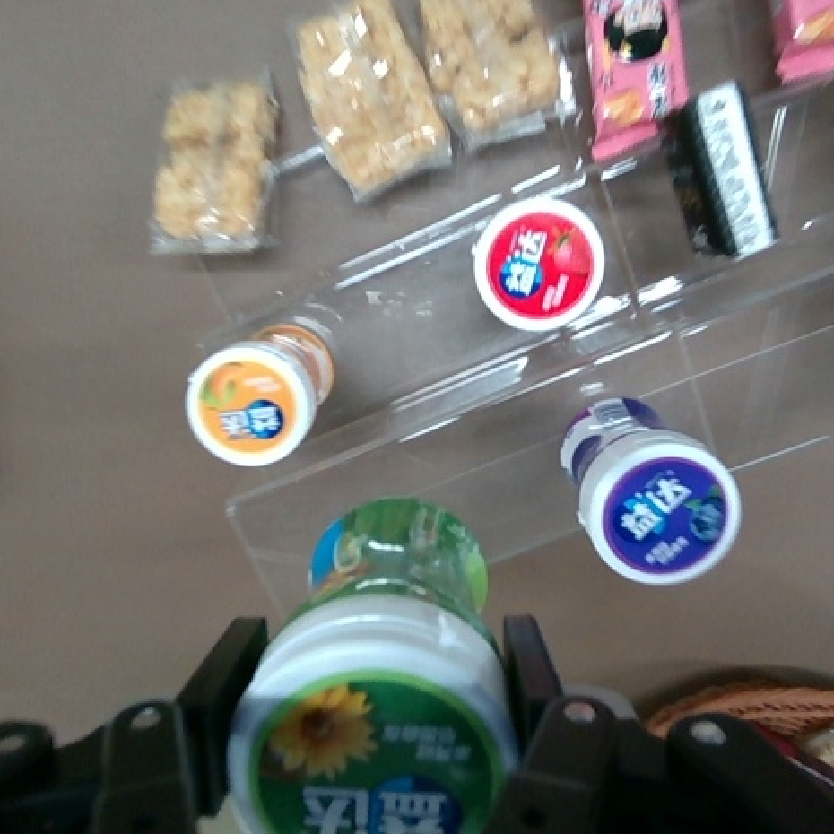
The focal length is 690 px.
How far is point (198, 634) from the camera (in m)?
0.526
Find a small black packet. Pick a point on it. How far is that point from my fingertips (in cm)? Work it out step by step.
Where the fingertips would meet: pixel (389, 642), depth ≈ 15.5 cm
Small black packet: pixel (714, 162), depth ≈ 30.4 cm
Ahead = object depth - fingertip depth = 30.4 - 15.5 = 14.9 cm
Right of the fingertips ≈ 13.5 cm
Down from the fingertips ≈ -16.1 cm
Distance = √(ahead² + right² + down²) = √(14.9² + 13.5² + (-16.1)²) = 25.8 cm
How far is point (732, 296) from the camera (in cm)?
45.7
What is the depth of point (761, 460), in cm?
48.3
